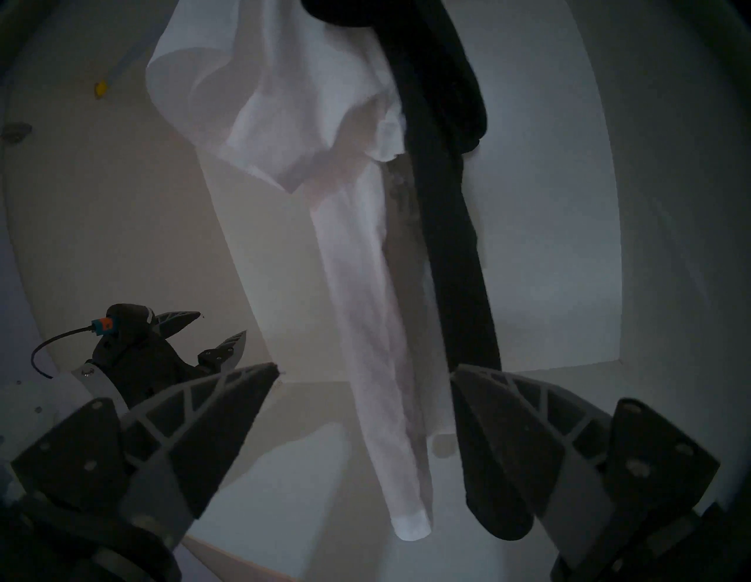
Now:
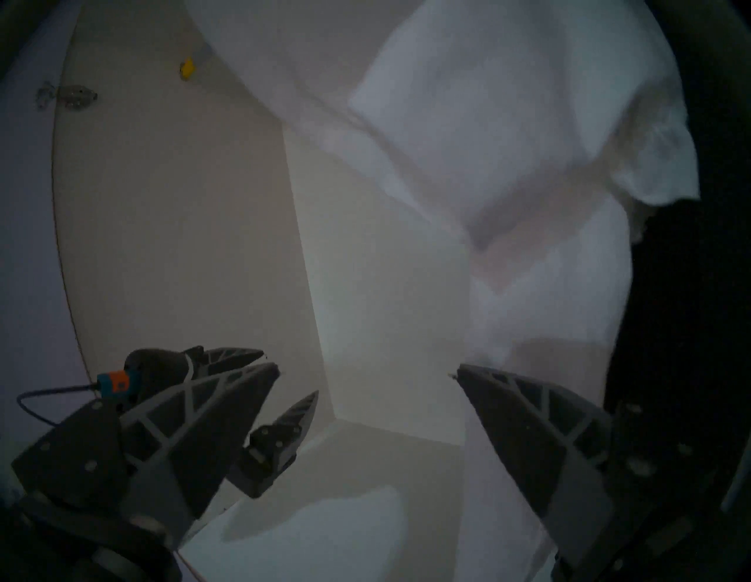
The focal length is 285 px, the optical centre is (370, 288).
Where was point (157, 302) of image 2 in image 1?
[102, 298]
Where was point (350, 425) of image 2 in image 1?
[296, 385]
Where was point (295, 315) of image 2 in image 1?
[227, 295]
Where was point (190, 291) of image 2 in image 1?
[128, 284]
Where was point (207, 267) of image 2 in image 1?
[139, 262]
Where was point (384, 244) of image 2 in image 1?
[295, 219]
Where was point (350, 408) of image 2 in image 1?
[293, 370]
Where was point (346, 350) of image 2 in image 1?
[279, 318]
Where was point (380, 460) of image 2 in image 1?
[324, 405]
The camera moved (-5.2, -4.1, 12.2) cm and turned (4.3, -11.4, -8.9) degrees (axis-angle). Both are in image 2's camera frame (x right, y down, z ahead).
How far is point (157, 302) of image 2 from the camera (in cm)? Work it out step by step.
Match in image 1: (102, 298)
Lens distortion: too large to triangulate
Estimated depth ≈ 48.3 cm
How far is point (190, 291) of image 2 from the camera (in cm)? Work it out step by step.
Match in image 1: (128, 284)
Lens distortion: too large to triangulate
Estimated depth ≈ 53.7 cm
